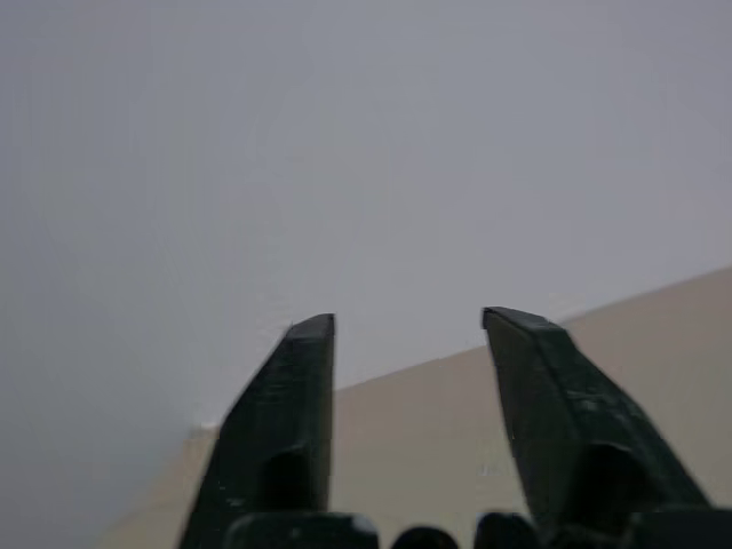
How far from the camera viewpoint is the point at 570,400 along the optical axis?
0.065 meters

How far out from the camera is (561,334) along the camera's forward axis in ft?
0.255

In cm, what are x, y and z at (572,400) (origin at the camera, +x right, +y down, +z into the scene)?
(3.0, 1.8, 6.5)

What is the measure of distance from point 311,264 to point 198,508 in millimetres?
603

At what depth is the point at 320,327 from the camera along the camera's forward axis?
0.084 meters

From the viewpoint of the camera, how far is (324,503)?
0.227 feet

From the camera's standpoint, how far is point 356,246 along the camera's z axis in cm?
65.0

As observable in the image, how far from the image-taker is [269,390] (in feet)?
0.223

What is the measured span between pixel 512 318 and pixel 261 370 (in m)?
0.048

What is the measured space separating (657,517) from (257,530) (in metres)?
0.050

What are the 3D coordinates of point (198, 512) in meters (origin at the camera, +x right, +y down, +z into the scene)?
(-0.023, 0.033, 0.062)

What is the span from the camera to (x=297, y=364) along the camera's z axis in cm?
7.2

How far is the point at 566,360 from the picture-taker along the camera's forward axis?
0.235 feet

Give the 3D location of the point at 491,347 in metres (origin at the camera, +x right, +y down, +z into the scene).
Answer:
(0.027, 0.015, 0.097)

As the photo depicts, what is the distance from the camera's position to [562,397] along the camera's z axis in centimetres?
6.6
